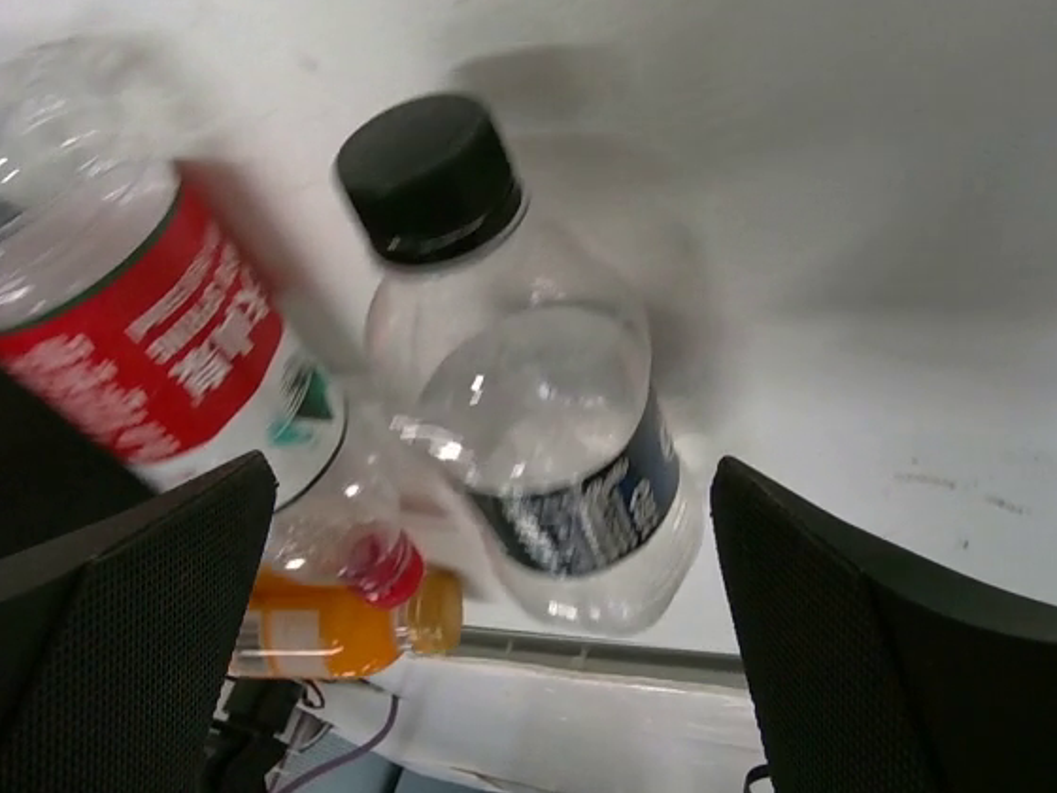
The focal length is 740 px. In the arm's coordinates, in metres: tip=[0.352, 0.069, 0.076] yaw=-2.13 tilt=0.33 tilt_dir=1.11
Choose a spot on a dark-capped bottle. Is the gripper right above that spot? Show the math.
Dark-capped bottle: at (521, 393)
Spot straight below the gripper: (497, 449)
Offset right in the image ≈ 0.003 m
Offset up in the image ≈ 0.012 m
Image right, in the arm's axes = (cos(yaw), sin(yaw)) = (cos(-2.13), sin(-2.13)) = (-0.531, -0.848)
Image up, in the arm's axes = (-sin(yaw), cos(yaw)) = (0.848, -0.531)
Move = offset right · image right + offset up · image up = 0.003 · (-0.531, -0.848) + 0.012 · (0.848, -0.531) = (0.009, -0.009) m
Goal = tip + move = (0.352, 0.069) + (0.009, -0.009) = (0.361, 0.060) m
Distance to move = √(0.009² + (-0.009)²) = 0.013 m
Lined up (within 0.02 m)? 0.013 < 0.02, so yes
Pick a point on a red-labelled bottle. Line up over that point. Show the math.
Red-labelled bottle: at (144, 337)
Spot straight below the gripper: (497, 449)
Offset right in the image ≈ -0.094 m
Offset up in the image ≈ -0.006 m, ignoring height (the point only appears above the landing spot because of the viewpoint)
Image right, in the arm's axes = (cos(yaw), sin(yaw)) = (cos(-2.13), sin(-2.13)) = (-0.531, -0.848)
Image up, in the arm's axes = (-sin(yaw), cos(yaw)) = (0.848, -0.531)
Move = offset right · image right + offset up · image up = -0.094 · (-0.531, -0.848) + (-0.006) · (0.848, -0.531) = (0.045, 0.083) m
Goal = tip + move = (0.352, 0.069) + (0.045, 0.083) = (0.397, 0.152) m
Distance to move = √(0.045² + 0.083²) = 0.094 m
Lined up already (within 0.02 m)? 0.094 ≥ 0.02, so no
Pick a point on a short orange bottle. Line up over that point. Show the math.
Short orange bottle: at (323, 620)
Spot straight below the gripper: (497, 449)
Offset right in the image ≈ -0.104 m
Offset up in the image ≈ -0.232 m
Image right, in the arm's axes = (cos(yaw), sin(yaw)) = (cos(-2.13), sin(-2.13)) = (-0.531, -0.848)
Image up, in the arm's axes = (-sin(yaw), cos(yaw)) = (0.848, -0.531)
Move = offset right · image right + offset up · image up = -0.104 · (-0.531, -0.848) + (-0.232) · (0.848, -0.531) = (-0.142, 0.211) m
Goal = tip + move = (0.352, 0.069) + (-0.142, 0.211) = (0.210, 0.280) m
Distance to move = √((-0.142)² + 0.211²) = 0.254 m
Lined up already (within 0.02 m)? 0.254 ≥ 0.02, so no
